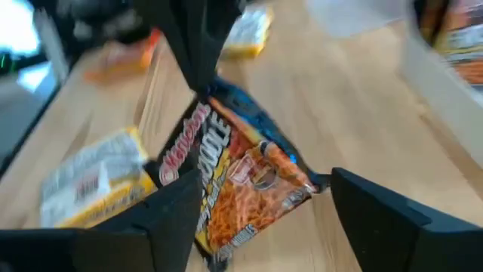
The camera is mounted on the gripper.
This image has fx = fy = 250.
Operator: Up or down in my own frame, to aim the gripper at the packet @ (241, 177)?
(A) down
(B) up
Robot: A
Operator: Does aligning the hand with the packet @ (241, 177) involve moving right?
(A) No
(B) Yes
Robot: A
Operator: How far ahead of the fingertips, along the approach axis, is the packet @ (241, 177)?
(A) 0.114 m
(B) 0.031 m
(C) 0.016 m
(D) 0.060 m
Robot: D
